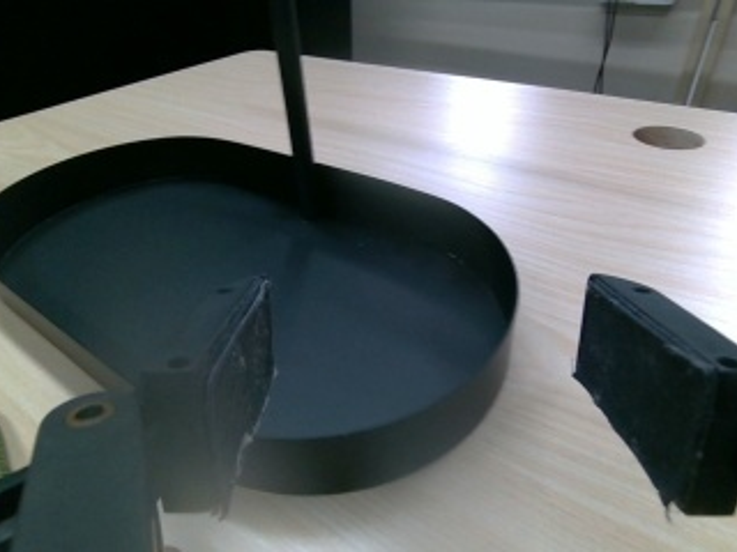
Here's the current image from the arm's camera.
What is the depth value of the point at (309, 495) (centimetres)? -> 15.8
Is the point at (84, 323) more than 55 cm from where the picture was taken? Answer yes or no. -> No.
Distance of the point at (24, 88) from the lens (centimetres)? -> 85.6
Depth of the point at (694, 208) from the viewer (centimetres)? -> 29.1
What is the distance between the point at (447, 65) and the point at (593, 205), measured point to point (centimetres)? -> 143.8
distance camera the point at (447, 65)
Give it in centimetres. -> 158.5
